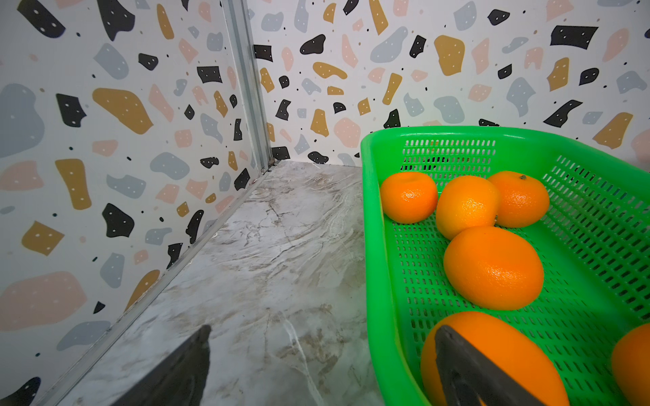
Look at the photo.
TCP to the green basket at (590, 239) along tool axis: 13.3 cm
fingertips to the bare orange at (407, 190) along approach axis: 20.3 cm
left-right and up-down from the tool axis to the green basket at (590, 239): 27.6 cm right / 4.1 cm down
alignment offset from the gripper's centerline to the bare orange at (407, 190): 10.8 cm right / 2.0 cm down
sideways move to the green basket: 27.6 cm right
